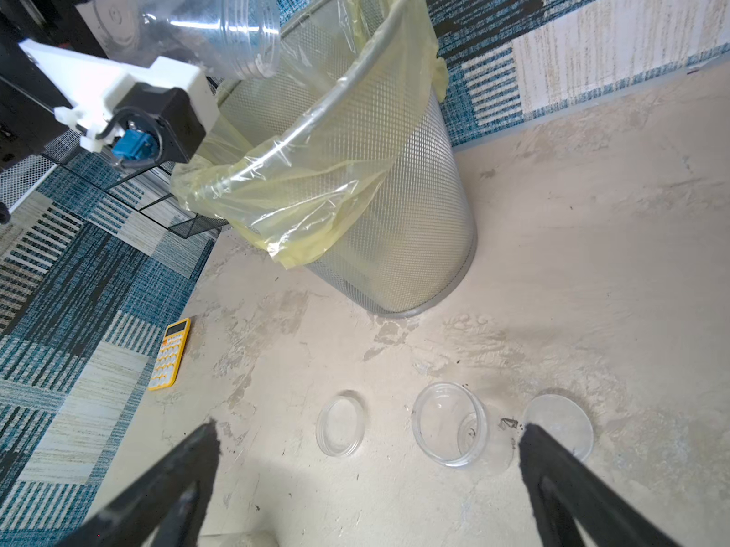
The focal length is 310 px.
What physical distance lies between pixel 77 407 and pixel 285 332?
20.16 inches

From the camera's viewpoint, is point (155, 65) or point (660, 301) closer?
point (155, 65)

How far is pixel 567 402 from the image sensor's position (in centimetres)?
28.3

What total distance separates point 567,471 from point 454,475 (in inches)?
10.83

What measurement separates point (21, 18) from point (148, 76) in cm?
6.4

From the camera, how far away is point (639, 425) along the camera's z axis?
25.3 centimetres

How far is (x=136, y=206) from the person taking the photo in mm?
787

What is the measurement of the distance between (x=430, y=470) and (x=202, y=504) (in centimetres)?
28.9

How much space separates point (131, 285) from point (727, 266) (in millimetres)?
1023

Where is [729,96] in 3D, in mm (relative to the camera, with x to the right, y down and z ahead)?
(408, -185, 335)

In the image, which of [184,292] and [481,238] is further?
[184,292]

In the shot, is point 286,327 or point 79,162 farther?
point 79,162

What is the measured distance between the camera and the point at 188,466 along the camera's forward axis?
81 mm

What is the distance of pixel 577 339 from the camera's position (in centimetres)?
30.5

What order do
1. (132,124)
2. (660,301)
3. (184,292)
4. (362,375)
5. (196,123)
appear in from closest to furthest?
(132,124), (196,123), (660,301), (362,375), (184,292)

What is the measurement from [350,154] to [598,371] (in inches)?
11.39

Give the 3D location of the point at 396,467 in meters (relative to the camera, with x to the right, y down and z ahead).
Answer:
(0.035, 0.198, 0.339)

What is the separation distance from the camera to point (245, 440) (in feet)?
1.544

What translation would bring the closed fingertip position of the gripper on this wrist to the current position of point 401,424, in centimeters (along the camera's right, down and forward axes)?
(4.1, 11.3, 26.2)

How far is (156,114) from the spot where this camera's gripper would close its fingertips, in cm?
18.8

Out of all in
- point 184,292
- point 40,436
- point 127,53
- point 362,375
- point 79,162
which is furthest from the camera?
point 184,292

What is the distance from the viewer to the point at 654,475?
0.236 m

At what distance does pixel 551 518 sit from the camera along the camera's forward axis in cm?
8.2

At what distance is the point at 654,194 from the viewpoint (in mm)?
330

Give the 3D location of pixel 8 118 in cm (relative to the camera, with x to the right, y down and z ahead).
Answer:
(-20.3, -8.2, 17.7)

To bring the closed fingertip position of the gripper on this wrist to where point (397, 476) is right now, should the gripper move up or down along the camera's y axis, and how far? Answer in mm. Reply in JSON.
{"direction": "down", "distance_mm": 155}

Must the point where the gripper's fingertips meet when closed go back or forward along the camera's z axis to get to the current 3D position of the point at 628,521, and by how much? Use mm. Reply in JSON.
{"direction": "back", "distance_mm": 35}
